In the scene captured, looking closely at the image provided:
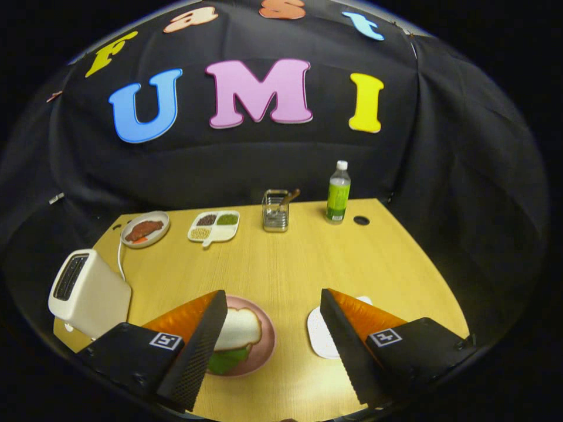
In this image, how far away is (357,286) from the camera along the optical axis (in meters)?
0.374

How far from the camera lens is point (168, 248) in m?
0.512

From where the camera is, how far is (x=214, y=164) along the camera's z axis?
2.195 ft

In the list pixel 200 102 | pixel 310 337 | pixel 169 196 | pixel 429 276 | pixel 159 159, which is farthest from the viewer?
pixel 169 196

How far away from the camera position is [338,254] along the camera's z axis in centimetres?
47.6

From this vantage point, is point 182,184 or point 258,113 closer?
point 258,113

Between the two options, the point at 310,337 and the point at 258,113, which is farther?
the point at 258,113

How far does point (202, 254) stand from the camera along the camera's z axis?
0.489 metres

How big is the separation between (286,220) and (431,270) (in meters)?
0.461

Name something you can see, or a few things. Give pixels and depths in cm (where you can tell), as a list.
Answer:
- bottle (338, 193): 53.6 cm
- divided dish (214, 227): 57.3 cm
- leafy greens (226, 360)
- pink plate (265, 337): 26.7 cm
- wire holder (275, 211)
- tabletop (293, 264): 45.4 cm

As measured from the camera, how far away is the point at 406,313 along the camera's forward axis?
0.281 metres

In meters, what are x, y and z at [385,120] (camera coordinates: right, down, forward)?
(0.457, -0.461, 0.668)

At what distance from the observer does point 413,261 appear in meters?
0.419

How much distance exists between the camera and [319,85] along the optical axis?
21.76 inches

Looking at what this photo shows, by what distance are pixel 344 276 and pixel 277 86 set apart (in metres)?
0.701

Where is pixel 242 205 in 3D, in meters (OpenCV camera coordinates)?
(-0.161, -0.027, 0.783)

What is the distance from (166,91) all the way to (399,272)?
3.214 ft

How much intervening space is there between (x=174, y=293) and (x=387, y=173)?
1001mm
